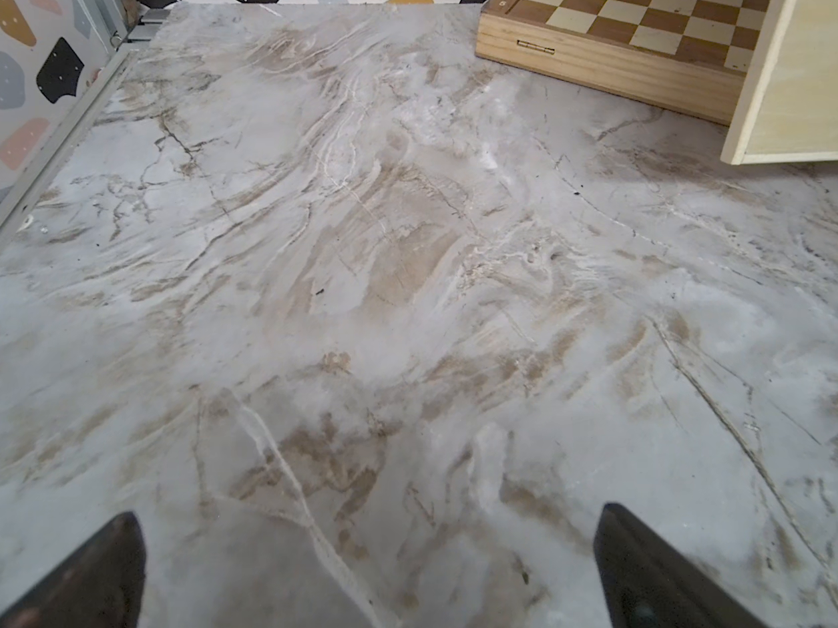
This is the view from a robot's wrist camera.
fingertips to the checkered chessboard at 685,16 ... 0.343 m
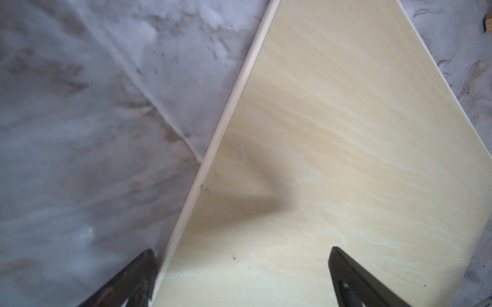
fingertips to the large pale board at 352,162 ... 0.112 m
